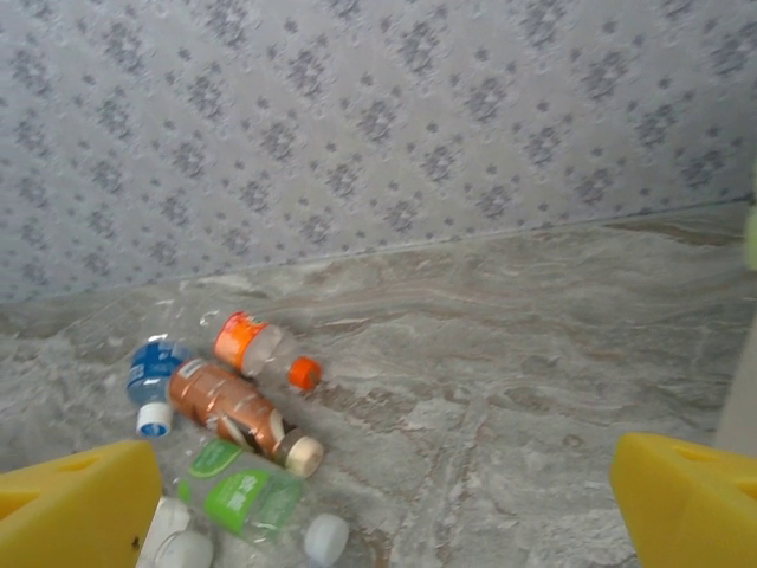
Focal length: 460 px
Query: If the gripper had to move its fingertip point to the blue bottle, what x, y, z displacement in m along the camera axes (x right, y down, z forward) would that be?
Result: (-0.229, 0.042, 0.375)
